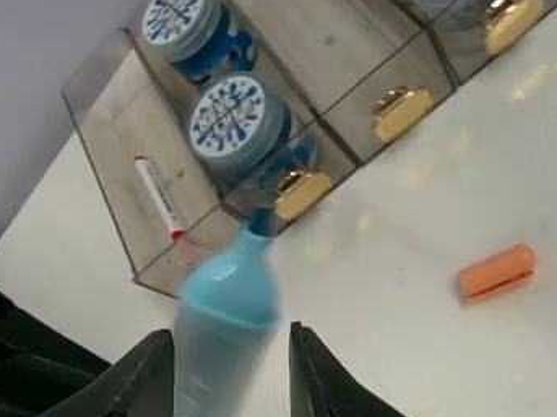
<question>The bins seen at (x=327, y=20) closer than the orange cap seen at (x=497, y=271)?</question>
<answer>no</answer>
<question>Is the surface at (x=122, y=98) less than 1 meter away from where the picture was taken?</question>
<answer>yes</answer>
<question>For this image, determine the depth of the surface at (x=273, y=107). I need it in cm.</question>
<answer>40.6</answer>
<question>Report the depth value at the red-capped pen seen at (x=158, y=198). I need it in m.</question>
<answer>0.521</answer>
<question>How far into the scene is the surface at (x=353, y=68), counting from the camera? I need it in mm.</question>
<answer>473</answer>
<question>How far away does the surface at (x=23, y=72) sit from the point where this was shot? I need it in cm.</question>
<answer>59.0</answer>
